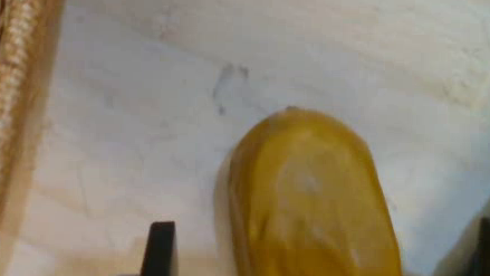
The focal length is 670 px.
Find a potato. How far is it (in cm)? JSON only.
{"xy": [315, 226], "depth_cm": 20.7}
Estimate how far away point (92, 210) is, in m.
0.269
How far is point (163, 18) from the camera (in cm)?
28.5
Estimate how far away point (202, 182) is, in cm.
26.7
